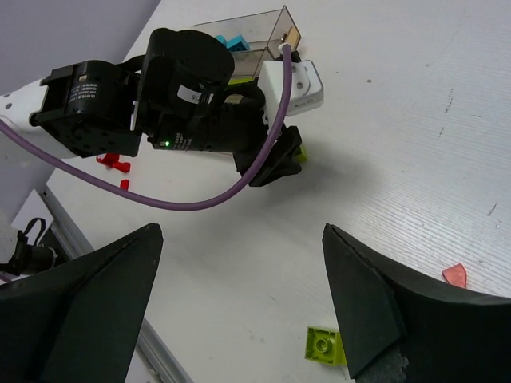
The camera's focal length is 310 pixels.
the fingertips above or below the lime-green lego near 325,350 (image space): Above.
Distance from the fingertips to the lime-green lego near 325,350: 23 centimetres.
